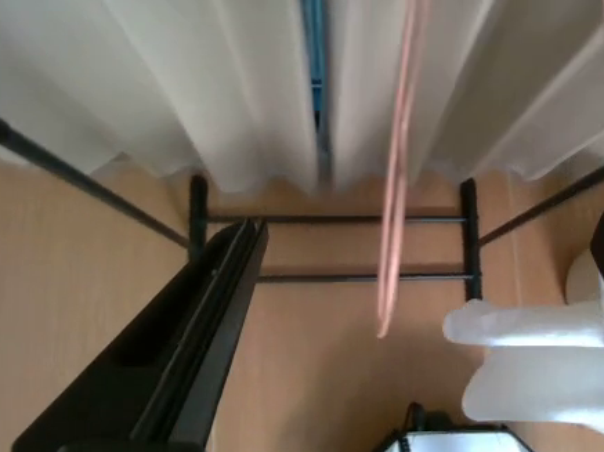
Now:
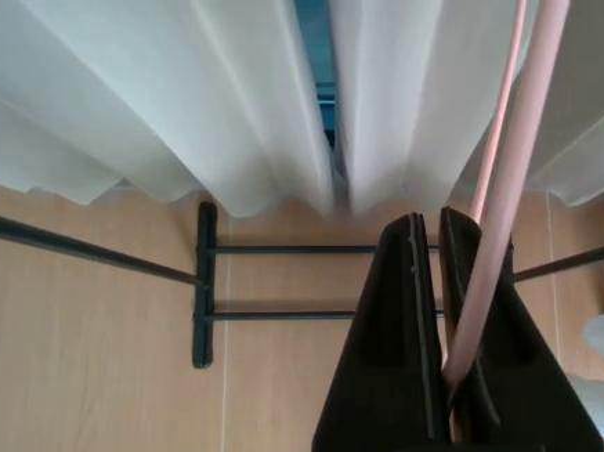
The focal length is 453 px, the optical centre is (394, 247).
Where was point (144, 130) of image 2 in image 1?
[150, 102]
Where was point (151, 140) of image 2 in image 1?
[155, 112]
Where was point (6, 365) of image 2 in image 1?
[9, 328]
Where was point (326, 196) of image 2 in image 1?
[312, 170]
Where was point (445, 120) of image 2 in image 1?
[415, 94]
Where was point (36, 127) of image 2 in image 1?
[51, 99]
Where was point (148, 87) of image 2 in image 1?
[166, 57]
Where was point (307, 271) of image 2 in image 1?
[292, 240]
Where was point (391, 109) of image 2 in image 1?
[370, 83]
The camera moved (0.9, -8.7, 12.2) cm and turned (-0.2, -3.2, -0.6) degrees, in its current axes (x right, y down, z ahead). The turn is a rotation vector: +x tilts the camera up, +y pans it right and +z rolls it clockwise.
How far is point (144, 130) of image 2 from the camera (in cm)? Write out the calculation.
Same point in image 1: (150, 102)
Lens distortion: small
Without the rotation = (150, 102) rotated by (0.2, 3.2, 0.6) degrees = (183, 102)
Disparity in x = 183 - 144 = 39 px
Pixels from centre = 183 - 394 = -211 px
Depth = (focal length * move right - pixels from centre * move ahead) / disparity = (453 * 0.9 - (-211) * 12.2) / 39 = (407.7 - (-2574.2)) / 39 = 2981.9 / 39 = 76.5 cm
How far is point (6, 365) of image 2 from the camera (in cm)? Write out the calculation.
Same point in image 1: (9, 328)
Lens distortion: small
Without the rotation = (9, 328) rotated by (0.2, 3.2, 0.6) degrees = (50, 319)
Disparity in y = 319 - 365 = -46 px
Pixels from centre = 319 - 247 = 72 px
Depth = (focal length * move down - pixels from centre * move ahead) / disparity = (453 * (-8.7) - 72 * 12.2) / (-46) = (-3941.1 - 878.4) / (-46) = -4819.5 / (-46) = 104.8 cm
